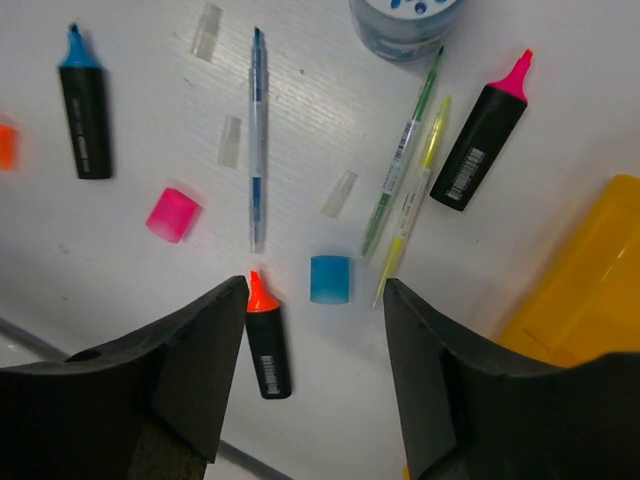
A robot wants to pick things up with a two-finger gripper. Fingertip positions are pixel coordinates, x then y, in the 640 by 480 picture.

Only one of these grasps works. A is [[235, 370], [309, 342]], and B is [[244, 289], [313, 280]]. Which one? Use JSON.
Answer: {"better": "A", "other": "blocked"}

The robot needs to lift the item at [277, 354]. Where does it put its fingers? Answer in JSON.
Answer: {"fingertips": [[237, 335], [299, 332]]}

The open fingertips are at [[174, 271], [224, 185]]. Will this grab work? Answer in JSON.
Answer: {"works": false, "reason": "slips"}

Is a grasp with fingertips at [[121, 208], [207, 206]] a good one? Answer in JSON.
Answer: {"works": false, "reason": "slips"}

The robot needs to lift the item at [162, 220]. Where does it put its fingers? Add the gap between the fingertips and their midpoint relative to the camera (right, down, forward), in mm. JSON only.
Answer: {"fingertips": [[147, 193], [196, 243]], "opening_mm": 49, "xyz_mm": [-111, -13, 277]}

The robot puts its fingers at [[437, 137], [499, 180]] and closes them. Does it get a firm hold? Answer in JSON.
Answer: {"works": true}

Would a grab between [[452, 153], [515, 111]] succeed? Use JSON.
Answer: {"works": false, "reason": "too_narrow"}

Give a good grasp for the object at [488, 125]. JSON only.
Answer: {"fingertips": [[448, 114], [517, 150]]}

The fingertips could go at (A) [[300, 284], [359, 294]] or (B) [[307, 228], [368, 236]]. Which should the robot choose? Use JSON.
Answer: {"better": "A", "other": "misses"}

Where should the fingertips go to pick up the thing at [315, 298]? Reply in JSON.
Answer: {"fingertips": [[296, 275], [364, 278]]}

